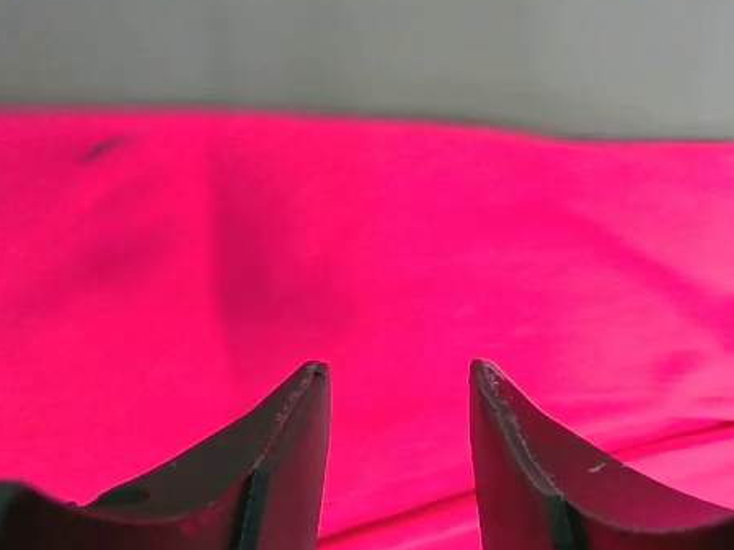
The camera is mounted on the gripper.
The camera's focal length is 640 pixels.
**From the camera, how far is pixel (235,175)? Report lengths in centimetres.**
15.9 cm

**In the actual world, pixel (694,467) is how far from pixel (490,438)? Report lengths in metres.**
0.180 m

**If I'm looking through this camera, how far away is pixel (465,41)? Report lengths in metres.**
0.176 m

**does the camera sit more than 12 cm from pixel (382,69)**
Yes

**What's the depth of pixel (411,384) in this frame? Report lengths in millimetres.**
190 mm

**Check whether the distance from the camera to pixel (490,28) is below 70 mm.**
No

